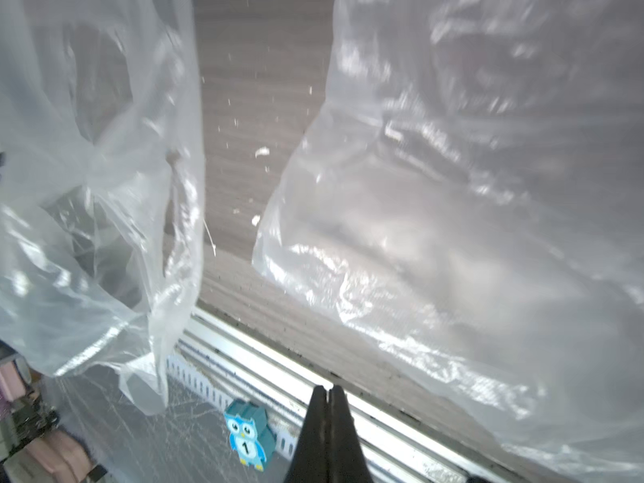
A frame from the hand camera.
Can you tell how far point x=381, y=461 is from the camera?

0.258 meters or so.

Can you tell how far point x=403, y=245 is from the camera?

0.204 meters or so.

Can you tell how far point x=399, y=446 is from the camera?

0.245 meters or so.

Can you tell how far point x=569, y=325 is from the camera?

0.166 meters or so.

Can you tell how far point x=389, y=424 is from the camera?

0.246 meters or so.

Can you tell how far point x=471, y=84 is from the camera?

0.165 meters or so.

